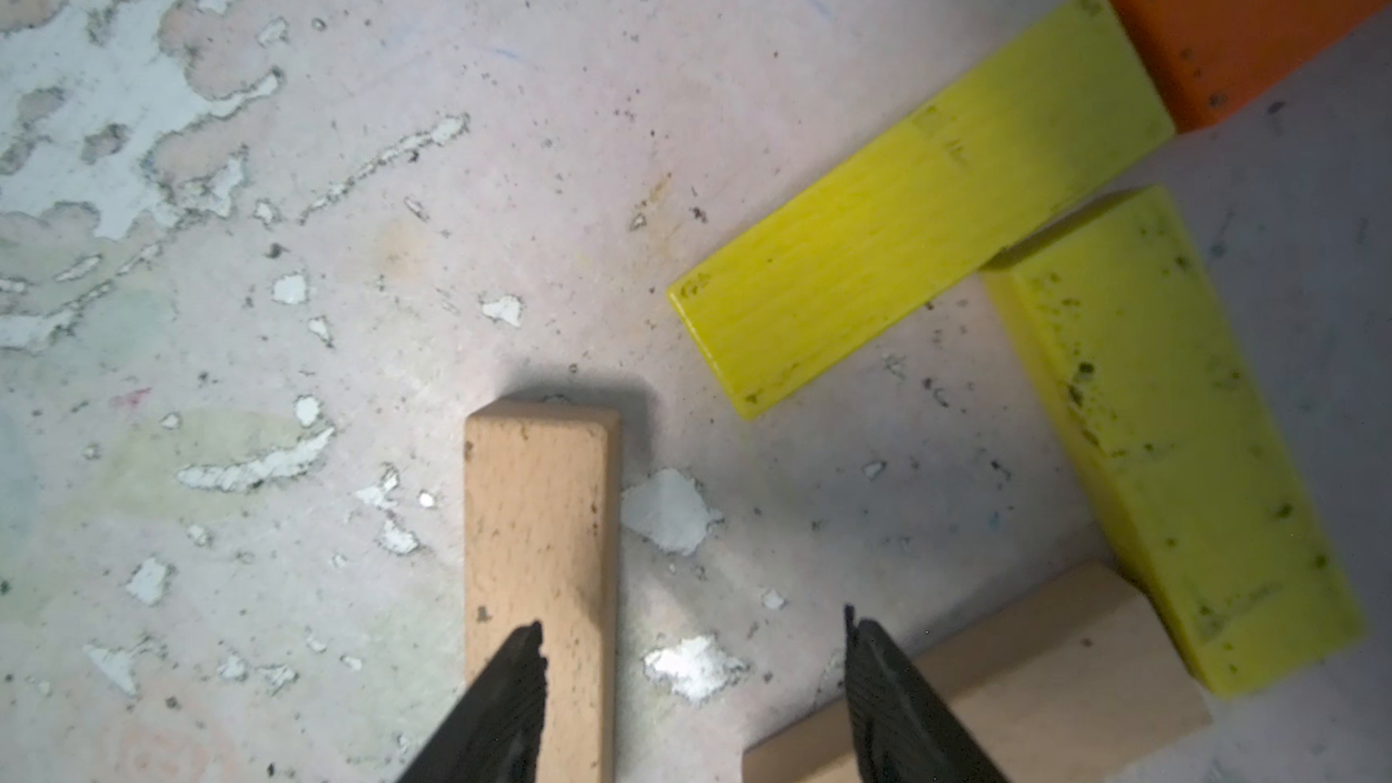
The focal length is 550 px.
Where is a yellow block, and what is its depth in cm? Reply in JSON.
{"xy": [1105, 298], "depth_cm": 9.8}
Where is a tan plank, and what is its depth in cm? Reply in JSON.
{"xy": [540, 453], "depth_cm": 10.8}
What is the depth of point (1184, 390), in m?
0.099
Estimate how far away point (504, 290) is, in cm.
12.0
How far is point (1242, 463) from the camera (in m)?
0.100
